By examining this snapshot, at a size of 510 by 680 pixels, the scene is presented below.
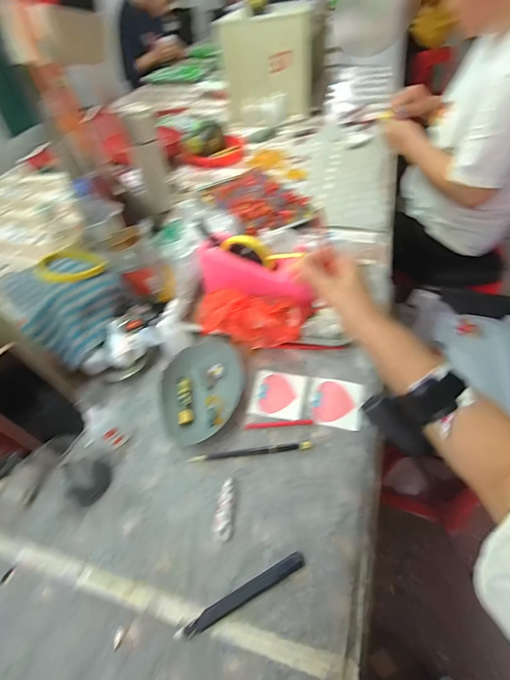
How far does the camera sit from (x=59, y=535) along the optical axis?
16.28 inches

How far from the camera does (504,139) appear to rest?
66.7cm

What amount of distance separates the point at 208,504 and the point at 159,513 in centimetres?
6.3

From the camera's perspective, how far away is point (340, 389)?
49.2 centimetres

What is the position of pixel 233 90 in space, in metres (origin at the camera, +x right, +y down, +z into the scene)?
(-0.075, -0.860, 1.173)

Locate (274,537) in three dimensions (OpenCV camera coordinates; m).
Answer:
(0.022, 0.228, 0.391)

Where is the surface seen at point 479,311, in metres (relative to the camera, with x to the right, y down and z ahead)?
(0.555, -0.072, 0.841)

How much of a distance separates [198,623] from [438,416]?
0.319 meters

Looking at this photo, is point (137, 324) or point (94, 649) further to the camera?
point (137, 324)

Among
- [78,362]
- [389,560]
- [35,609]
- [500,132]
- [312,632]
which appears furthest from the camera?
[389,560]

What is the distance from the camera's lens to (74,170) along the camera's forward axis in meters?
0.613

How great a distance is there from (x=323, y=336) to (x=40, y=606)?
483 millimetres

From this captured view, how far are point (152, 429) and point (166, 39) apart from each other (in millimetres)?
2119

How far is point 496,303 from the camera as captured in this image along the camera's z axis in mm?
819

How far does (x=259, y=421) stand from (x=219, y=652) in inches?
9.61

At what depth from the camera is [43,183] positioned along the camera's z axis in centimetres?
100.1

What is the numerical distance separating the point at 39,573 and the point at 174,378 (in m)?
0.277

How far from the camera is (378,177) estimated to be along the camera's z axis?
2.826 ft

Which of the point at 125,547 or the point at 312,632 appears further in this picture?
the point at 125,547

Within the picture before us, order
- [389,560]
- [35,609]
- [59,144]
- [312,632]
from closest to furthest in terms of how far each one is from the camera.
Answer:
[312,632], [35,609], [59,144], [389,560]

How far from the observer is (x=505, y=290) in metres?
1.459

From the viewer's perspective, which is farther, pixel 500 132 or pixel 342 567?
pixel 500 132

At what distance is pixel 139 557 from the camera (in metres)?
0.393
